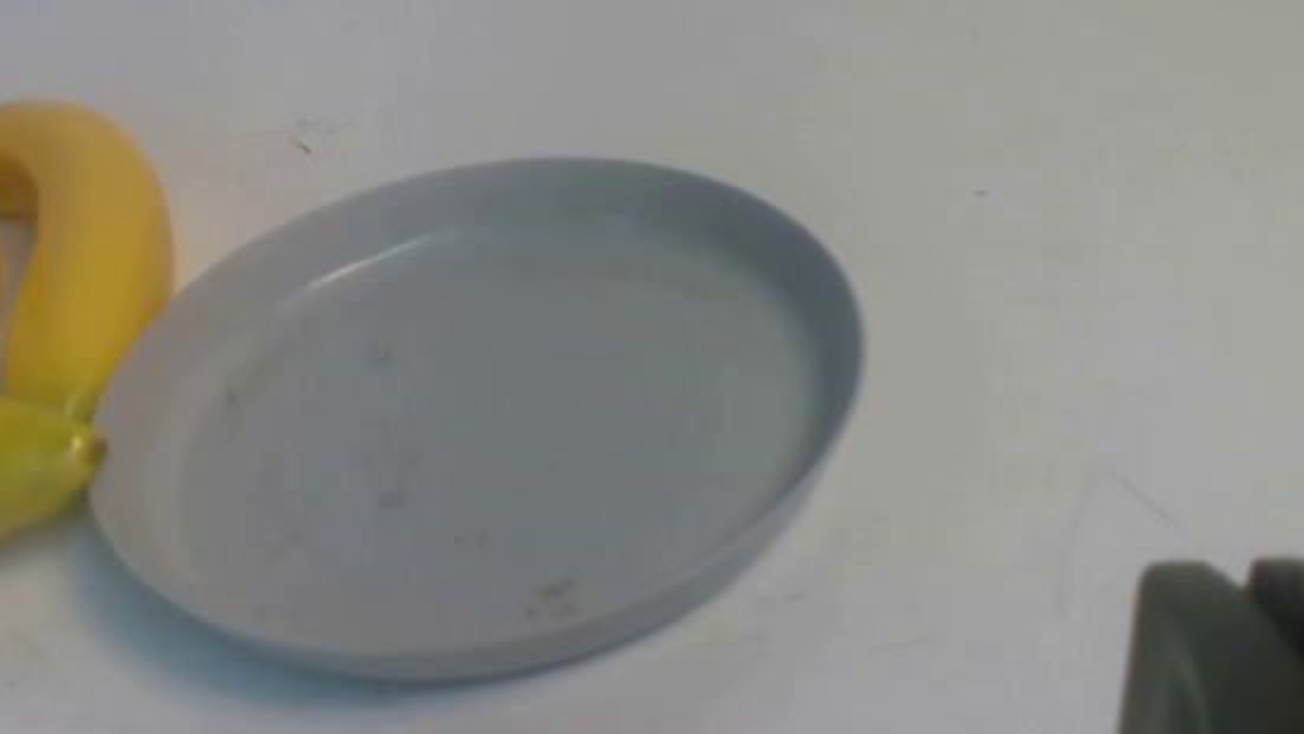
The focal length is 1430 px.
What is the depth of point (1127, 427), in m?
0.341
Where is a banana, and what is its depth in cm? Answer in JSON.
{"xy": [46, 162], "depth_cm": 41.4}
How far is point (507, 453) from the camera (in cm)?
35.1
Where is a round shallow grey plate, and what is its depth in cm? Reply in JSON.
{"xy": [476, 422], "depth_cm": 36.2}
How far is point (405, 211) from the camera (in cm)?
41.9
